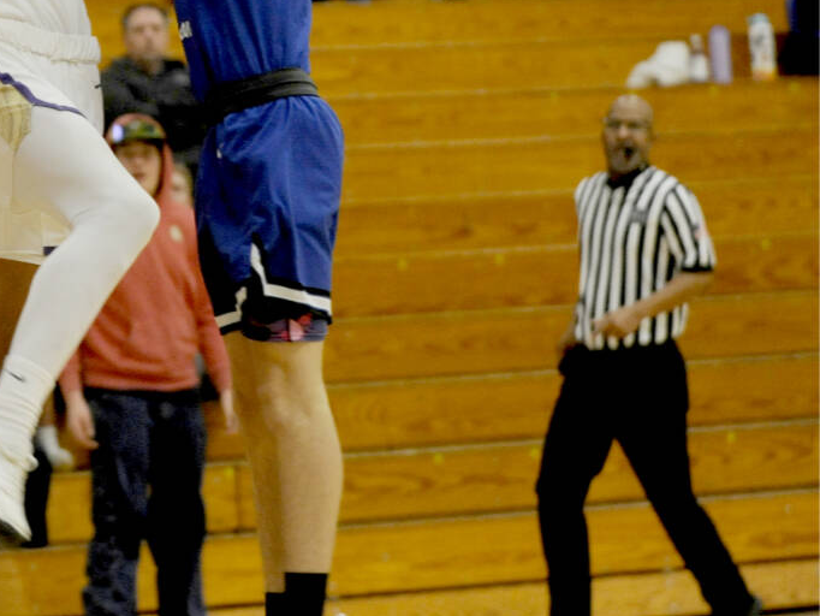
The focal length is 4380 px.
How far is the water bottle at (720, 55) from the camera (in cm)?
2342.2
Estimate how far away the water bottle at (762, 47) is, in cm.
2351.6
